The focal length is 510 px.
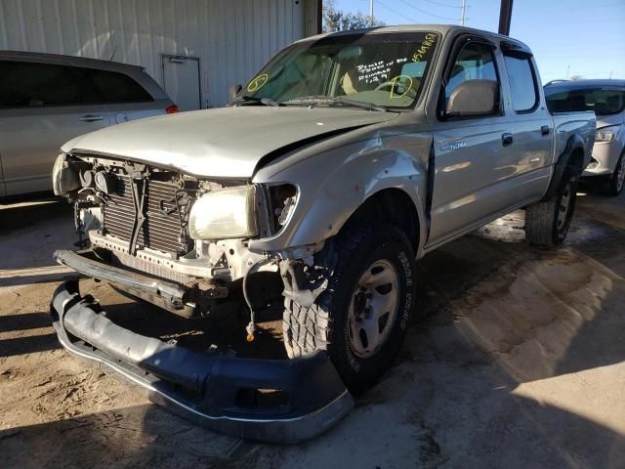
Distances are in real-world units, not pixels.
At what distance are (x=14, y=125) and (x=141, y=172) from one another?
3.82m

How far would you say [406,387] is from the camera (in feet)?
9.39

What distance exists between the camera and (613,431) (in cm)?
255

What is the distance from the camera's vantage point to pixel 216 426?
2.29 meters

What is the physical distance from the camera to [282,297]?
2.76 m

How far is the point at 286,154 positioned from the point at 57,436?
5.62 feet

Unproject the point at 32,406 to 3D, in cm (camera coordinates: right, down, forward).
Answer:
(-145, 89, 265)

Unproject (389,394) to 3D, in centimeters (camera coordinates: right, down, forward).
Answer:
(42, 87, 279)

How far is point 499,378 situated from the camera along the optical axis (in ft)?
9.81

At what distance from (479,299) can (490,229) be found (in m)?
2.63

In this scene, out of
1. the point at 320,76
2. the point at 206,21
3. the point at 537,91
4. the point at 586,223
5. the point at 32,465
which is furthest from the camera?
the point at 206,21

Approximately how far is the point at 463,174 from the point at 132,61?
7.40 m

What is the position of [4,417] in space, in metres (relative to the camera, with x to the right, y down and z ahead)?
(-1.54, 0.92, 2.56)

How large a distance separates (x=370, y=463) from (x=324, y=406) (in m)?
0.31

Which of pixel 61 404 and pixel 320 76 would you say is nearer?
pixel 61 404

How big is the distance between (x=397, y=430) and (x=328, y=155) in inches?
53.8

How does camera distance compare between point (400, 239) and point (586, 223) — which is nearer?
point (400, 239)

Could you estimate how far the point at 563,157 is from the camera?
5.21 m

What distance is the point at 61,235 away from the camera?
5633 millimetres

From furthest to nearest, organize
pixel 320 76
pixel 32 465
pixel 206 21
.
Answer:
pixel 206 21, pixel 320 76, pixel 32 465

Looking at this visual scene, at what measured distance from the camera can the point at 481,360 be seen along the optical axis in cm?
320

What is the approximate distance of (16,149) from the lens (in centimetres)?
555

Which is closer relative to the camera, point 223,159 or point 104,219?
point 223,159
